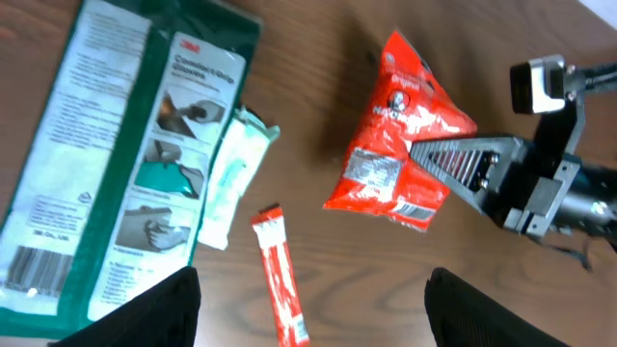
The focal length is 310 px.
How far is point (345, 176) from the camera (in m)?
0.272
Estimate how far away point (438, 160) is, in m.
0.255
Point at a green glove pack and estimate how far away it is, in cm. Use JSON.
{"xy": [101, 226], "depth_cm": 23.7}
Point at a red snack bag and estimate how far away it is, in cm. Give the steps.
Pixel: (268, 226)
Opposite edges: (267, 281), (293, 275)
Size in the image = sqrt((293 - 267)^2 + (281 - 275)^2) = 27 px
Actual size ≈ 2.8 cm
Depth = focal length * actual size / size in the image = 310 * 2.8 / 27 = 32.1 cm
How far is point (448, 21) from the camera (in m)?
0.454
